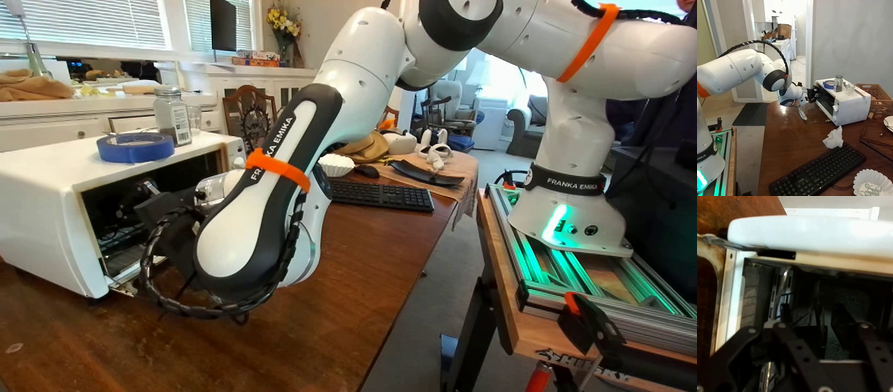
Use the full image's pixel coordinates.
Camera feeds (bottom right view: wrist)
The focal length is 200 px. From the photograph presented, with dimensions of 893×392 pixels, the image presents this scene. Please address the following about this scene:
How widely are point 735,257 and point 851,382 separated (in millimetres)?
122

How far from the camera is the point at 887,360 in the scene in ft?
0.305

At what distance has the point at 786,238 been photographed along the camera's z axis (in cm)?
14.3

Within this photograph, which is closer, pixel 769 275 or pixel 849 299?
pixel 769 275

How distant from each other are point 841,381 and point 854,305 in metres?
0.284

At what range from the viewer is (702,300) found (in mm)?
169

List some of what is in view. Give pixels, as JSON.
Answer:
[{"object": "curved metal rod", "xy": [781, 291]}]

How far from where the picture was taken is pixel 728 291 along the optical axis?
15.5 centimetres

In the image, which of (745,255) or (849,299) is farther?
(849,299)

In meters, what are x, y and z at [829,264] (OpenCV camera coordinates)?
(0.024, -0.021, 0.147)

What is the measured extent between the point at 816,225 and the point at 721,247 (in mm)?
69

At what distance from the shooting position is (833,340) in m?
0.372

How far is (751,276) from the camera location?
0.207 m

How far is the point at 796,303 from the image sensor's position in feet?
0.984

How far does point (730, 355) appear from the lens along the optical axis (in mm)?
94

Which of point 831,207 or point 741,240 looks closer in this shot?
point 741,240

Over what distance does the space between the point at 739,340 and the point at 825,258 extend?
3.24 inches

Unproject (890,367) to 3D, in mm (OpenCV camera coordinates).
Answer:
(39, 30, 87)
